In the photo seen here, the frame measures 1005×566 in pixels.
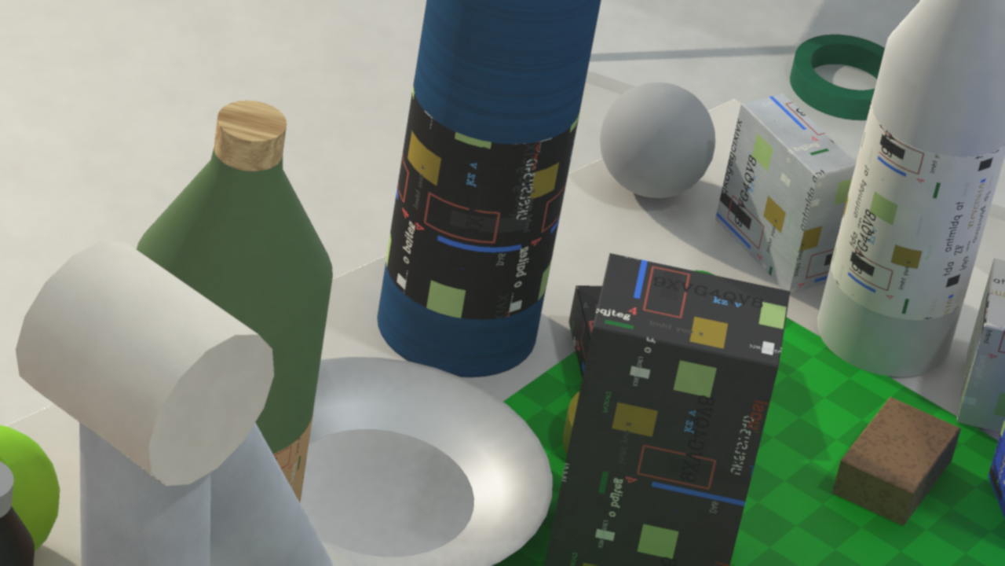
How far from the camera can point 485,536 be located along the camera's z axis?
1.808 meters

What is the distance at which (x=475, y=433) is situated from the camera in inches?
73.55

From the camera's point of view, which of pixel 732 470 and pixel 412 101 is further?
pixel 412 101

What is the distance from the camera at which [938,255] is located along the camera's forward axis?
6.324 feet

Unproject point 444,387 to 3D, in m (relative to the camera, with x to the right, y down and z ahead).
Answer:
(-0.031, 0.055, 1.884)

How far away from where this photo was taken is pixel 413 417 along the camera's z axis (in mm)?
1877

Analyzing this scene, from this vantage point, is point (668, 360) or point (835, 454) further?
point (835, 454)

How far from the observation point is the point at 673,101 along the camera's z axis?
2043mm

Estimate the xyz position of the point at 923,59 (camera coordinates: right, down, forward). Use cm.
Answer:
(21.9, -11.6, 186.7)

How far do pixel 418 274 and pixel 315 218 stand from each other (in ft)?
4.049

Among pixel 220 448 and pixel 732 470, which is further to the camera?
pixel 732 470

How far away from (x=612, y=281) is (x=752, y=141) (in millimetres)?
309

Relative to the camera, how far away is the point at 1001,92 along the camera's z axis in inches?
73.63

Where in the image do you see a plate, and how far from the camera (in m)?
(419, 468), 1.852 m

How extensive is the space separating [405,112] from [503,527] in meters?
1.487

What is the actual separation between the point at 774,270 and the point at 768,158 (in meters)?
0.066

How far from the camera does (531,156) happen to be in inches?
72.50

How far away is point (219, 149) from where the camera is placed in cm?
154.2
